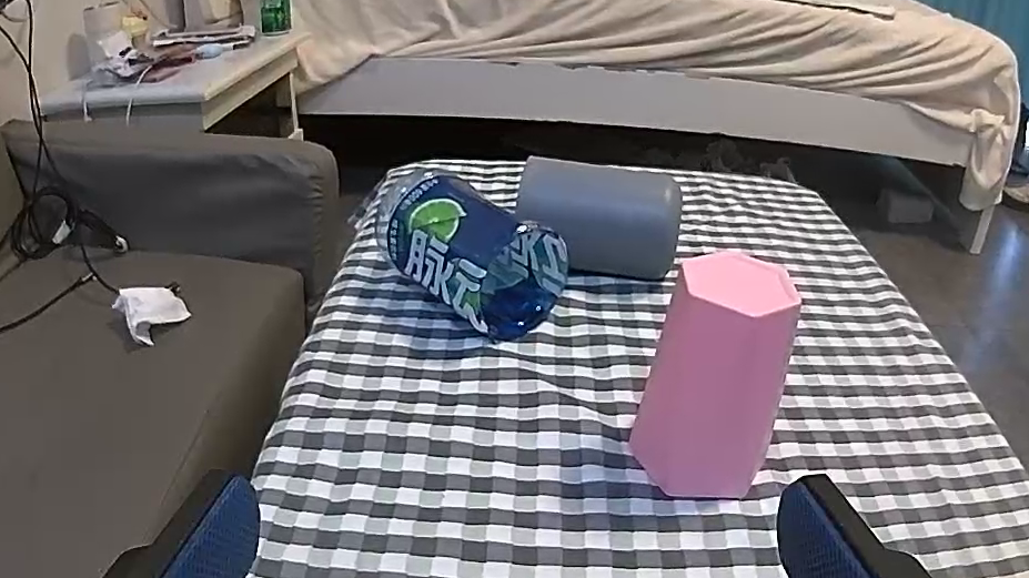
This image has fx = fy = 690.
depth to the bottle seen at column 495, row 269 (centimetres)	35.2
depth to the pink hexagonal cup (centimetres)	26.6
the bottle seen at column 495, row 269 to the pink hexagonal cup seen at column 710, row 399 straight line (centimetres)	13.6
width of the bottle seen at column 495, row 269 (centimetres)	6.0
